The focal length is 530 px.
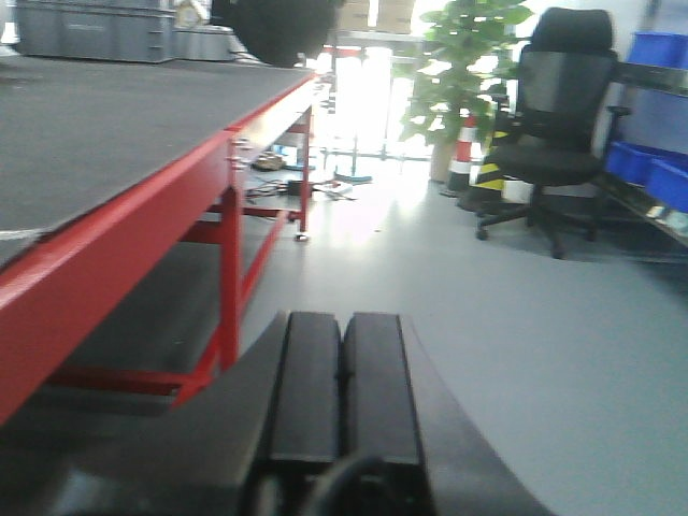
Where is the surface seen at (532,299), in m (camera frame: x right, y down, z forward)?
(0.807, 0.274, 2.154)

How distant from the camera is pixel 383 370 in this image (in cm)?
10.3

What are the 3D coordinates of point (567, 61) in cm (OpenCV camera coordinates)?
(122.9, -89.4, 281.1)

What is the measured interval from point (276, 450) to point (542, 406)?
1.621 m

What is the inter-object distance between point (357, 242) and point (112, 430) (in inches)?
61.32

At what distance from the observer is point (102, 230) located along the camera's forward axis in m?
0.500

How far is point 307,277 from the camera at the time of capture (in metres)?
2.243

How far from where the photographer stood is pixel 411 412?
9.1 cm

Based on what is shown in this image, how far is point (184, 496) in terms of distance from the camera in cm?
6.4

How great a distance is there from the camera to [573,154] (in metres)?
2.705

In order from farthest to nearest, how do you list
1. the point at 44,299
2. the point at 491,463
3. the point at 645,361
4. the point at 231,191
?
1. the point at 645,361
2. the point at 231,191
3. the point at 44,299
4. the point at 491,463

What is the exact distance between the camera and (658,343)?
6.164 ft

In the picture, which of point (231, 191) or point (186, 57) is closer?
point (231, 191)

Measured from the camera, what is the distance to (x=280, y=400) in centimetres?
9.4

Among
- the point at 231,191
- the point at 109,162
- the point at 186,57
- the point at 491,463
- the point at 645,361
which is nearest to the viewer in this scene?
the point at 491,463

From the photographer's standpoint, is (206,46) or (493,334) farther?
(206,46)

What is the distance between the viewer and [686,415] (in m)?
1.513

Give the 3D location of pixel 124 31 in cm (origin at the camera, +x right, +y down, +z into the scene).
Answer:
(-79.2, -75.9, 202.3)

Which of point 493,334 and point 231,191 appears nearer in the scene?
point 231,191

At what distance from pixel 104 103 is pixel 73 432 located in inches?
31.44

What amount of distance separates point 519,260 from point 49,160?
7.314 ft

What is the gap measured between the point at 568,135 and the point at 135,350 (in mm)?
2395

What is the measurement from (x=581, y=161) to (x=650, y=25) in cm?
94.6
